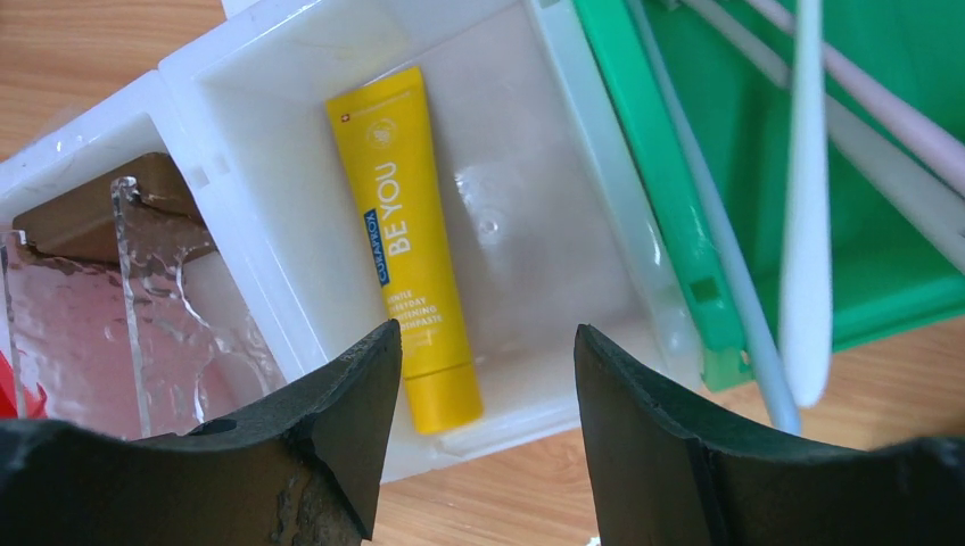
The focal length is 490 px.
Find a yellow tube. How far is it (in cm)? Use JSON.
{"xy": [404, 245], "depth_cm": 19.3}
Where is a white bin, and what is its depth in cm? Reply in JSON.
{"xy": [285, 68], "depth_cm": 16.2}
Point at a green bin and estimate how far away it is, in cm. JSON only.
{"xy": [899, 273], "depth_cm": 16.3}
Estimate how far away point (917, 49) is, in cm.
17.1
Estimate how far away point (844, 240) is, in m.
0.18
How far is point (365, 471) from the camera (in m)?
0.10
